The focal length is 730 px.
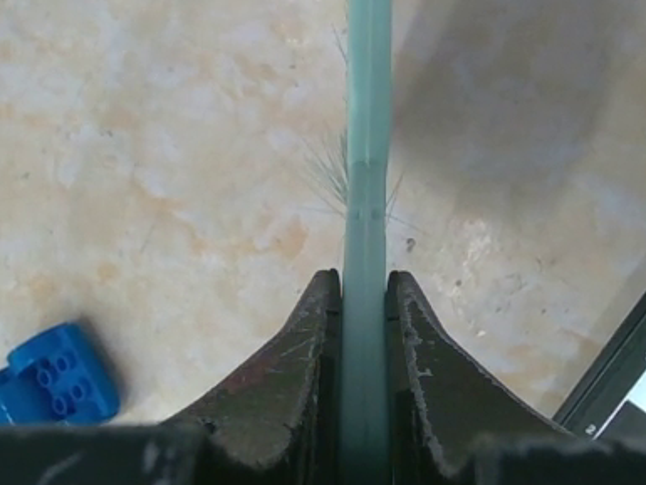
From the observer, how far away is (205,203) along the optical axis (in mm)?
349

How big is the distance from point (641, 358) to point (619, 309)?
25 mm

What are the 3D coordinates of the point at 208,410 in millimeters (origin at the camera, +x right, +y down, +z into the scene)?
(-13, 19, 86)

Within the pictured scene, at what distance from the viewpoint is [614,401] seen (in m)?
0.26

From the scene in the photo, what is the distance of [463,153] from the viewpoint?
28.6 centimetres

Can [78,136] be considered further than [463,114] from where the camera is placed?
Yes

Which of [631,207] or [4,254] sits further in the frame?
[4,254]

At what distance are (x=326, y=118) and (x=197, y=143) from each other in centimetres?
6.9

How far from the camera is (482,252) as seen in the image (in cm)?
29.0

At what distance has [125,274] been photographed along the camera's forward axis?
0.38 metres

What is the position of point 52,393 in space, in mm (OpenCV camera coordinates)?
(-137, 76, 391)

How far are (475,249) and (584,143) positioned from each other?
0.06m

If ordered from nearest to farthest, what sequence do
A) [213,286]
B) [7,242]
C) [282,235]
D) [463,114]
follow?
[463,114]
[282,235]
[213,286]
[7,242]

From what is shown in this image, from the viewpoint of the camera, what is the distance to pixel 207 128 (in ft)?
1.12

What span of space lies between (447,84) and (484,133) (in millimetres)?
25

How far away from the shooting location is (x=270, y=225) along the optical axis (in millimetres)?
335

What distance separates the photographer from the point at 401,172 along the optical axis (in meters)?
0.30

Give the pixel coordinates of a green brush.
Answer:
(366, 84)
